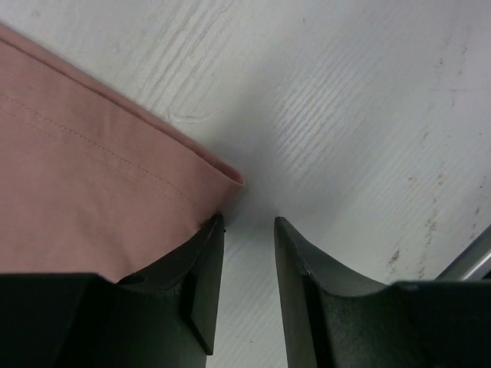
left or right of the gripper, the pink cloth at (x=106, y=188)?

left

